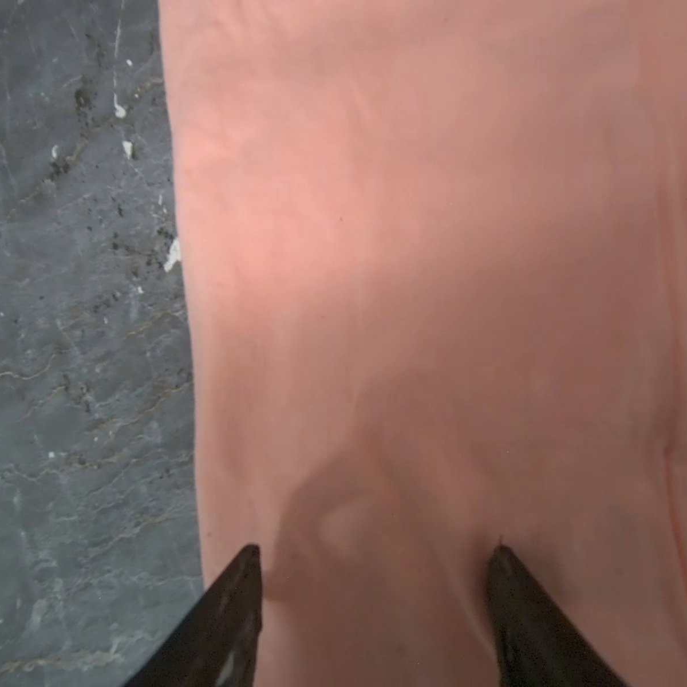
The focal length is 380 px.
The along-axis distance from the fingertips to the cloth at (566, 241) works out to 3 cm.
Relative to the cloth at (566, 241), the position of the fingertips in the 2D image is lower.
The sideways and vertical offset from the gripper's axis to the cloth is 5 cm to the right and 7 cm up.
